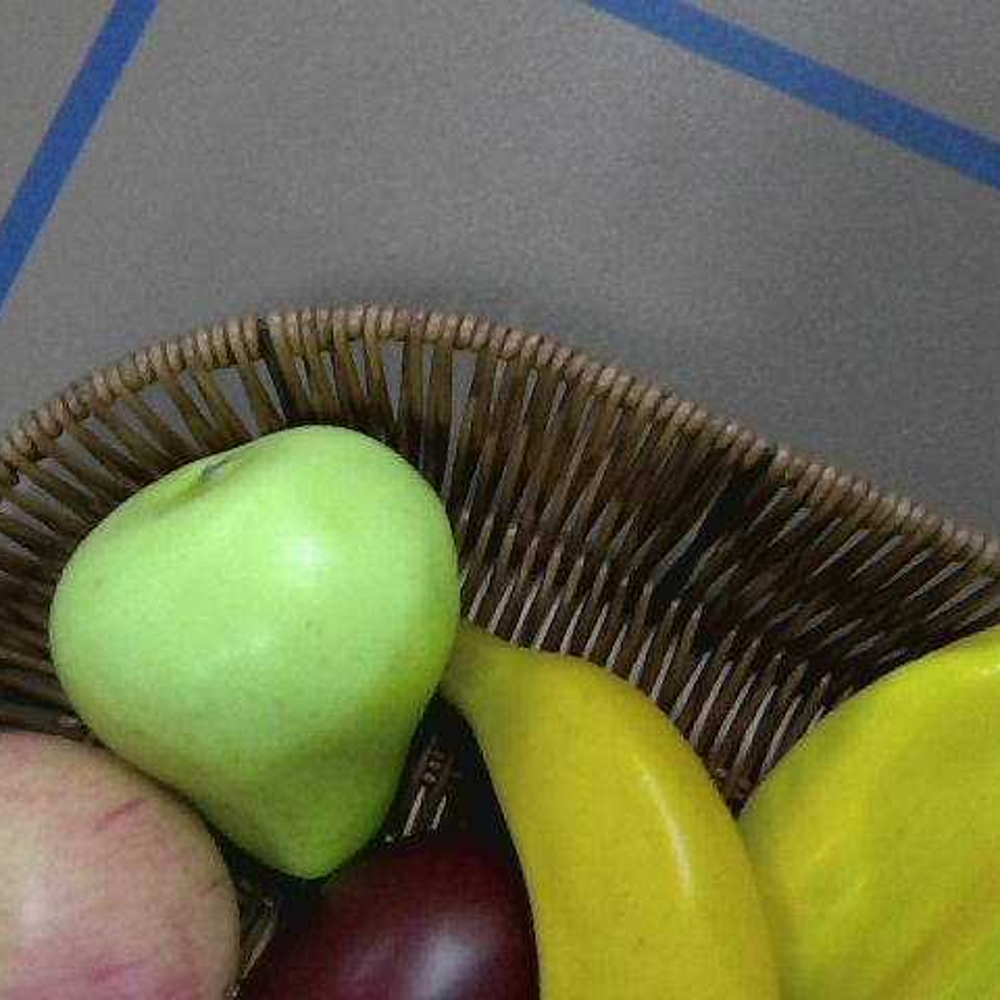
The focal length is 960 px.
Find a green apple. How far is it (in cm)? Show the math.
Position in the image: (257, 613)
Opposite edges: (158, 778), (402, 459)
Apparent size = √((402 − 158)² + (778 − 459)²) = 402 px
True size ≈ 7.1 cm
Depth = focal length × true size / apparent size = 960 × 7.1 / 402 = 17.0 cm
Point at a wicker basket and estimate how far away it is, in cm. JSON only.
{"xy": [640, 536], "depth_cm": 21.2}
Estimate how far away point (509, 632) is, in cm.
22.3
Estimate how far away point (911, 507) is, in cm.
18.2
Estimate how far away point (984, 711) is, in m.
0.164
